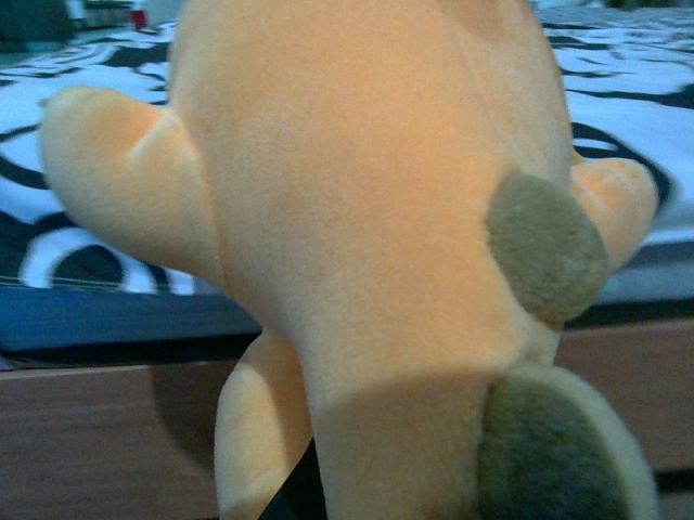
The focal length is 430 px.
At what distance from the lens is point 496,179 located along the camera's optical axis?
0.07 m

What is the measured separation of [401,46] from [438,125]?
0.057 feet

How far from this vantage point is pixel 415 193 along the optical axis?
0.07 metres

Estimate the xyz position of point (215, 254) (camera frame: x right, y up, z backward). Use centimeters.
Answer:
(-2.7, 0.2, -8.9)

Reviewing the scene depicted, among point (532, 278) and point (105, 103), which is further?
point (105, 103)

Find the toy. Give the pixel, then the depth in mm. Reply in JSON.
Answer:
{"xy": [358, 249], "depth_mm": 66}

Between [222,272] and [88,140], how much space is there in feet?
0.13

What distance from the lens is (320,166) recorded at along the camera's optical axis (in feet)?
0.23

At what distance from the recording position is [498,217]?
6.5 cm

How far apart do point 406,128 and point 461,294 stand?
29 mm

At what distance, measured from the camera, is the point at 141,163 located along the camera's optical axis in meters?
0.09

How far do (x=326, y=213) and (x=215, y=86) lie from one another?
0.04 metres

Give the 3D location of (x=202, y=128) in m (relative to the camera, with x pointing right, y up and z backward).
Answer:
(-0.030, 0.029, -0.090)

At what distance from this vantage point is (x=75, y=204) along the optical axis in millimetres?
94

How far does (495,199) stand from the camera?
0.07 m

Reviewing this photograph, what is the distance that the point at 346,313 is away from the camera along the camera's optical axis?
0.212ft

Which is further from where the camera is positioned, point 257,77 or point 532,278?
point 257,77
